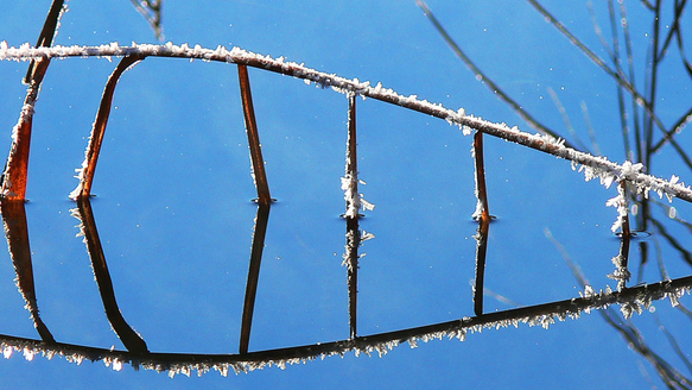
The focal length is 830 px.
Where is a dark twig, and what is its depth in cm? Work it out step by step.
Pixel: (253, 139)
Opposite edges: (241, 65), (265, 203)
Span in the image = sqrt((265 - 241)^2 + (203 - 65)^2) = 140 px
Actual span: about 5.7 cm
Depth = focal length * actual span / span in the image = 830 * 5.7 / 140 = 33.8 cm
